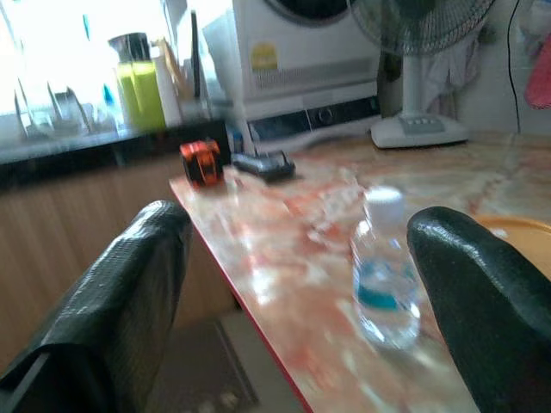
> Which of the surface at 473,274 or the surface at 449,86 is the shorter distance from the camera?
The surface at 473,274.
> Give the 3D distance separating the surface at 449,86 and the surface at 322,256. Report lengths in meters. A rough figure will do.
0.97 m.
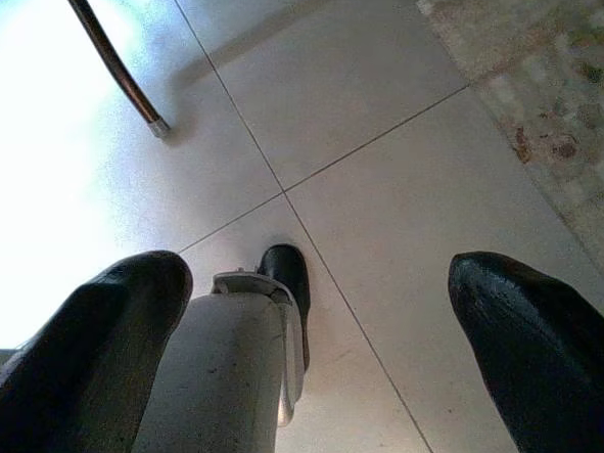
> Which of the surface at 137,192 or the surface at 516,323 is the shorter distance from the camera?
The surface at 516,323.
> Give the 3D distance separating the surface at 564,296 and the surface at 136,306. Report lengths in meters. A rough figure will do.
0.07 m.
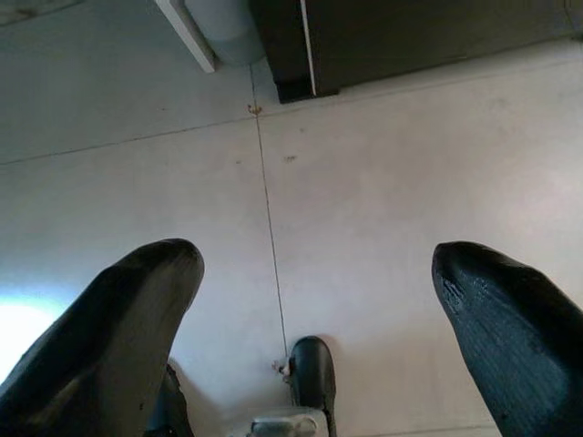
> Which of the surface at 413,381 or the surface at 72,112 is the shorter distance from the camera?
The surface at 413,381.
> Give the 3D distance separating the surface at 403,326 and the surface at 428,415. Report lengths in meters. A rough figure will do.
0.15 m.
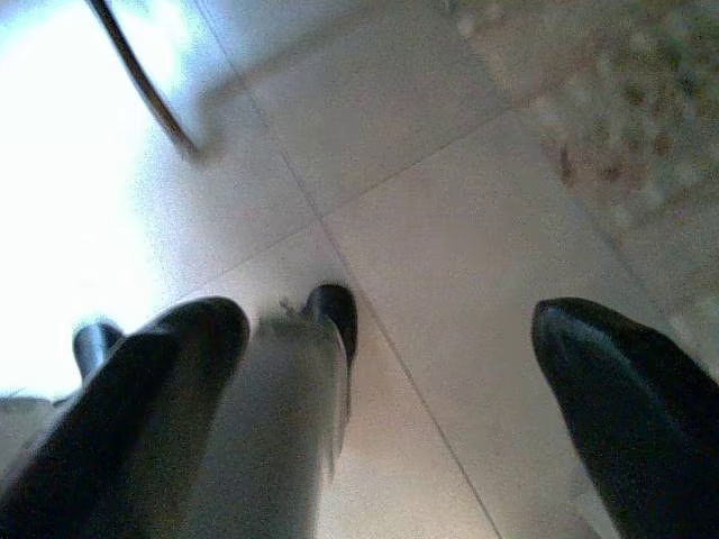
> Give the 3D distance separating the surface at 499,130 and the surface at 93,85. Report lengths in meters. A rough figure will do.
0.59 m.
